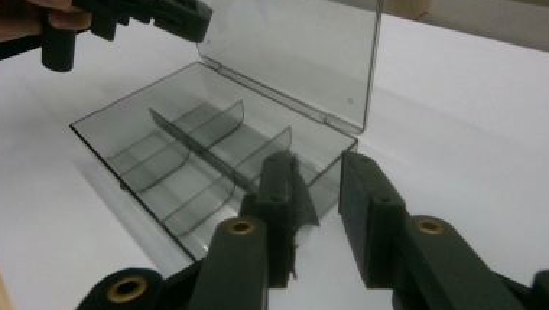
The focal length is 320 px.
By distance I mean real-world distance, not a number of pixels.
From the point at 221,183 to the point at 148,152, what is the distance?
97 mm

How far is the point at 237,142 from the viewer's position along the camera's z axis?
281 millimetres

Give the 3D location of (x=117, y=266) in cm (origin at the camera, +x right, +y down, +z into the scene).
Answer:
(-10.2, 7.2, 20.7)

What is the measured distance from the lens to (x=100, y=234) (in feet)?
0.745

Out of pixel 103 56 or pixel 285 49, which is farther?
pixel 103 56

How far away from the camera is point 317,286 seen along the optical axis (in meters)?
0.183

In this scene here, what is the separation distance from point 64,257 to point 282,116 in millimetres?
183

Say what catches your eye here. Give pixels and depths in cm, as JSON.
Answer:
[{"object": "lid", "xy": [292, 48], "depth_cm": 21.8}]

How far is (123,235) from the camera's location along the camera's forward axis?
224 mm

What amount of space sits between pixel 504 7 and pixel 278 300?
2603 millimetres

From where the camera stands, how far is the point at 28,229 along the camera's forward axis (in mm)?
237

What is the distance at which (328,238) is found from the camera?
0.670ft

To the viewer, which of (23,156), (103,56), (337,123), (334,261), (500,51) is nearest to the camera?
(334,261)

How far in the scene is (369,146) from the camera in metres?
0.262

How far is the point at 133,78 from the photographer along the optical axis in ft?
1.272

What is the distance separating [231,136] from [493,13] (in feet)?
7.882

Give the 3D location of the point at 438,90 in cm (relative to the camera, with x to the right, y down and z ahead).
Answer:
(16.5, -6.5, 30.8)

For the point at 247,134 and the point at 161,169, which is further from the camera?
the point at 247,134
